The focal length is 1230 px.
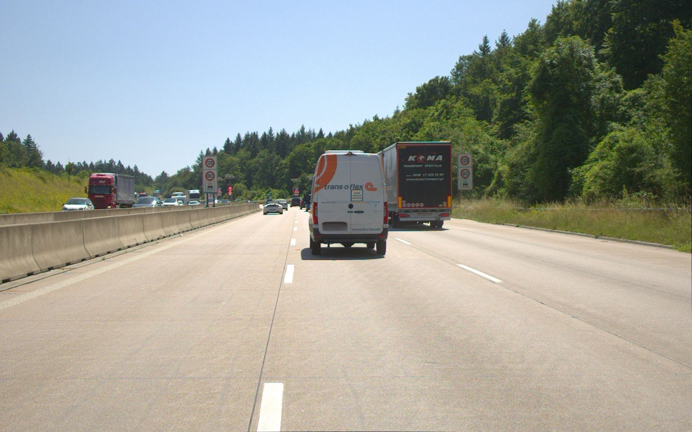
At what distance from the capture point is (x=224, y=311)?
53.3 ft

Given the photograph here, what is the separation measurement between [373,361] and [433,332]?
246cm

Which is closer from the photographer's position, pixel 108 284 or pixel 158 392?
pixel 158 392

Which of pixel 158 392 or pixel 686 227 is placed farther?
pixel 686 227

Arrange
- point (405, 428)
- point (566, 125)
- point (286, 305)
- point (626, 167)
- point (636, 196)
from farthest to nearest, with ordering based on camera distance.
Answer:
point (566, 125) → point (626, 167) → point (636, 196) → point (286, 305) → point (405, 428)

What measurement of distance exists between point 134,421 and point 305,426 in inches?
46.3

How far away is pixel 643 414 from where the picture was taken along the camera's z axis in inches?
338

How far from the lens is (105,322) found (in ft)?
48.4

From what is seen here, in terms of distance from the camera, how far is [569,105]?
2880 inches

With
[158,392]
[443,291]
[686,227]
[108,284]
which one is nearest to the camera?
[158,392]

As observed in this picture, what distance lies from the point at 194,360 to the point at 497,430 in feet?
13.5

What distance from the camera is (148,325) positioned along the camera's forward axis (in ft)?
47.4

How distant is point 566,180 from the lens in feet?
233

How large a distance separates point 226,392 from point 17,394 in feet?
5.24

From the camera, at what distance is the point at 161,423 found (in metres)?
8.26

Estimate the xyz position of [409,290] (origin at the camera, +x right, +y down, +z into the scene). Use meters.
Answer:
(1.05, 1.26, 19.74)

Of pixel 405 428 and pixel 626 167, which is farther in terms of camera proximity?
pixel 626 167

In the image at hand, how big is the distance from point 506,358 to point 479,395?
2.18 m

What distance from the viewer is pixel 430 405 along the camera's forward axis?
893 centimetres

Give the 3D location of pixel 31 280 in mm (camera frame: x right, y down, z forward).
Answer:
(-5618, 1236, 22257)

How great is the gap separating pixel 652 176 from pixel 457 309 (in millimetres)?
41227

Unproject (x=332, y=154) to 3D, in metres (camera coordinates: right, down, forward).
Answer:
(-0.26, -1.35, 29.65)

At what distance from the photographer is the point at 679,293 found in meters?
18.8
